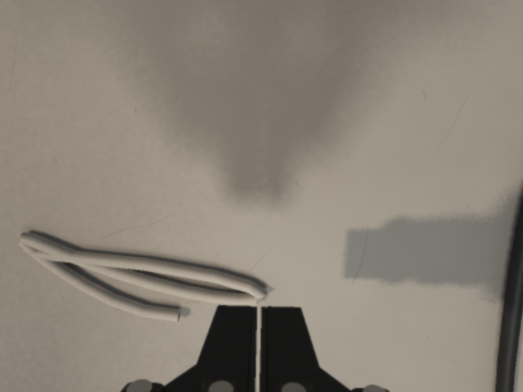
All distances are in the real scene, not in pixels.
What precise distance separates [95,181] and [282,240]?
75mm

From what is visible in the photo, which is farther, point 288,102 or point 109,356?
point 109,356

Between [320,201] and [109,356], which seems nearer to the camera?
[320,201]

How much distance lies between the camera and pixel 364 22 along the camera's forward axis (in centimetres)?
12.6

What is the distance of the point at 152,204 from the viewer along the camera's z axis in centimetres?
14.7

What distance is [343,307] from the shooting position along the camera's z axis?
0.159m

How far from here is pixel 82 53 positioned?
5.16 inches

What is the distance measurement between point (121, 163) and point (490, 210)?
139 mm

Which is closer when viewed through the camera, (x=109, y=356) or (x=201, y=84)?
(x=201, y=84)

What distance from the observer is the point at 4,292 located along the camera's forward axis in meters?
0.160

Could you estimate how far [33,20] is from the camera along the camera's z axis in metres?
0.128

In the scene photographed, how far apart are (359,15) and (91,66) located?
91mm

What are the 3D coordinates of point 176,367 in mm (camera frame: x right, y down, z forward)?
(-38, 76, 170)

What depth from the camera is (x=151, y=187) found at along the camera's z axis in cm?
14.5

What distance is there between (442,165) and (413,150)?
0.50 inches

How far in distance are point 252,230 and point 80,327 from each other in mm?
87

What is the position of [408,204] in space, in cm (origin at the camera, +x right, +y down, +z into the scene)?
(5.5, 0.3, 14.5)

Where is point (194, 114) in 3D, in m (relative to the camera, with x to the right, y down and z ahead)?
(-0.024, -0.029, 0.136)

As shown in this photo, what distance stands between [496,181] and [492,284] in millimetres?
44

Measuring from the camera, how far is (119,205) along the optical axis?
14.7 cm

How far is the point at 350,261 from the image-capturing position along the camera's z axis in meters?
0.153
